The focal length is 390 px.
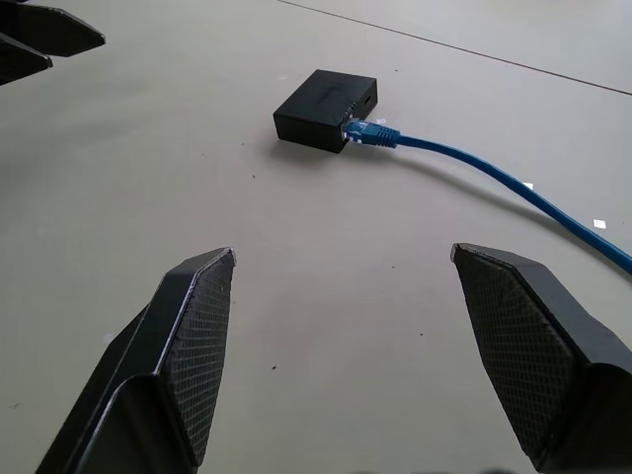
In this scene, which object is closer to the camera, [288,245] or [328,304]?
[328,304]

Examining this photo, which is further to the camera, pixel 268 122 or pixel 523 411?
pixel 268 122

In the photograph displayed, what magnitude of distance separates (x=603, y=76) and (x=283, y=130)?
0.195 m

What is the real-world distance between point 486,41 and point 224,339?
0.953 feet

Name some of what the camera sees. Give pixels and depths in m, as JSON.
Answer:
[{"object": "plug", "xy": [369, 133], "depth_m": 0.217}]

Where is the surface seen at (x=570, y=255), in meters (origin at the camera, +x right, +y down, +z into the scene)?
(0.106, 0.008, 0.158)

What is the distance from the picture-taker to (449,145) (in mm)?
212

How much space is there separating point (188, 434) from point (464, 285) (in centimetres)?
7.1

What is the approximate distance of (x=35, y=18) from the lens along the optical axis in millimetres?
242

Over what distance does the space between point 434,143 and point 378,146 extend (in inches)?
1.25

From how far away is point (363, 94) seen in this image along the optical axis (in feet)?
0.770

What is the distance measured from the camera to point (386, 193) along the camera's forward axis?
19.8 centimetres

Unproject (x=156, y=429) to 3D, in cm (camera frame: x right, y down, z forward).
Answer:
(-2.4, 3.1, 6.1)

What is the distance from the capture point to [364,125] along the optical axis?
222 millimetres

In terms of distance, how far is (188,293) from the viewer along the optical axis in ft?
0.233

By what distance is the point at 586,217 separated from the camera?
0.552 feet

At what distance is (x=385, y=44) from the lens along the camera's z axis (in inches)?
11.84

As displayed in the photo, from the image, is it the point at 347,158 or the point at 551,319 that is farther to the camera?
the point at 347,158
